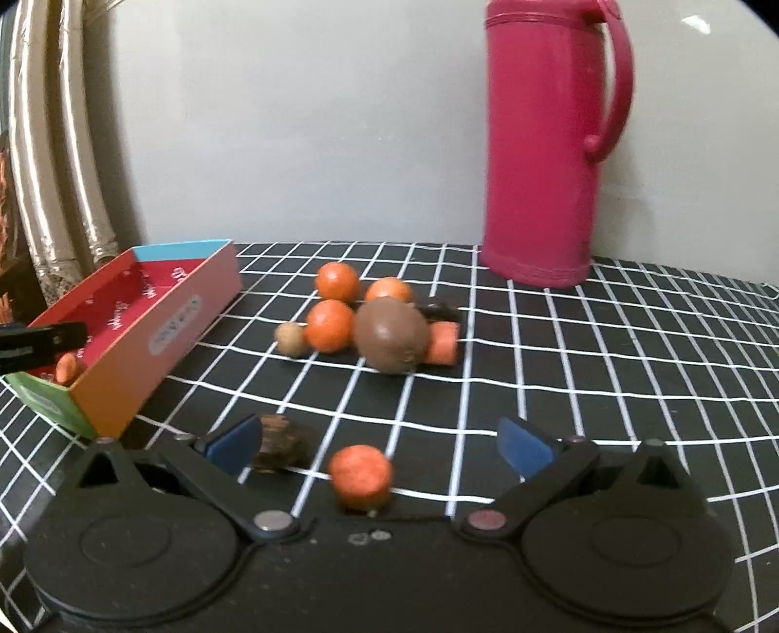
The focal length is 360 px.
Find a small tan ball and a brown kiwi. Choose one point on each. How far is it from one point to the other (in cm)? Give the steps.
Small tan ball: pixel (291, 339), depth: about 26.9 cm
Brown kiwi: pixel (392, 334), depth: about 23.7 cm
Difference in the image plane: about 7.6 cm
Depth difference = 26.9 - 23.7 = 3.2 cm
Total distance = sqrt(difference in the image plane^2 + depth difference^2) = sqrt(7.6^2 + 3.2^2) = 8.2 cm
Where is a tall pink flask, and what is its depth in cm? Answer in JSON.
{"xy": [541, 146], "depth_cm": 28.2}
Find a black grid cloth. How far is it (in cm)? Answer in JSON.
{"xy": [609, 351], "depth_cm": 26.1}
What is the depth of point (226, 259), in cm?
34.3
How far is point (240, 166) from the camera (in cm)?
49.0
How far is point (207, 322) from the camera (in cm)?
31.9
